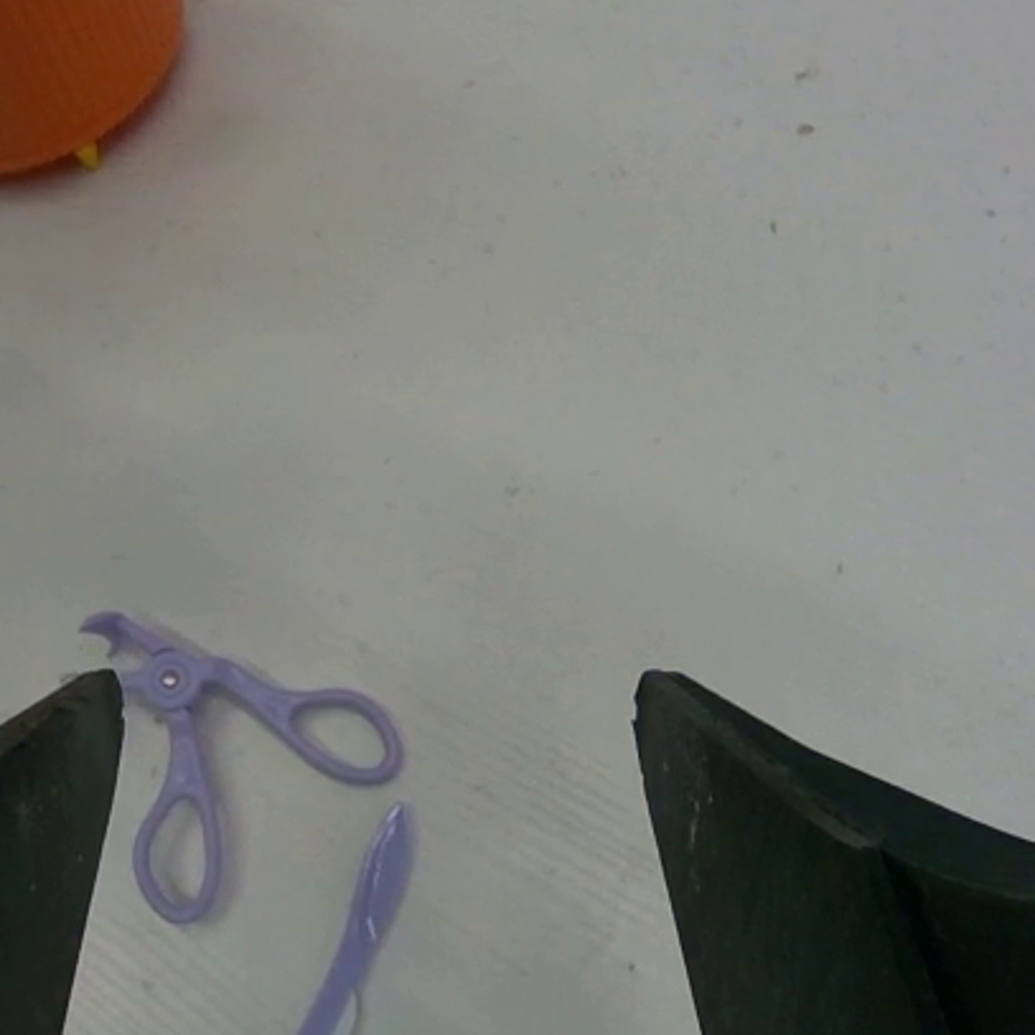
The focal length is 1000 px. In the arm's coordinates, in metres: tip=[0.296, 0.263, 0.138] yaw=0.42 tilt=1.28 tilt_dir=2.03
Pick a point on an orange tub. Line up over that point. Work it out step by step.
Orange tub: pixel (44, 34)
Going straight down, the gripper lands at: (451, 847)
Gap right in the picture ≈ -0.122 m
Gap up in the picture ≈ 0.263 m
Picture right, in the arm's axes = (cos(yaw), sin(yaw)) = (cos(0.42), sin(0.42)) = (0.913, 0.408)
Picture up, in the arm's axes = (-sin(yaw), cos(yaw)) = (-0.408, 0.913)
Move = gap right · picture right + gap up · picture up = -0.122 · (0.913, 0.408) + 0.263 · (-0.408, 0.913) = (-0.219, 0.190) m
Target = tip + move = (0.296, 0.263) + (-0.219, 0.190) = (0.077, 0.453) m
Distance to move = √((-0.219)² + 0.190²) = 0.290 m
Lined up to begin with (within 0.02 m)? 0.290 ≥ 0.02, so no
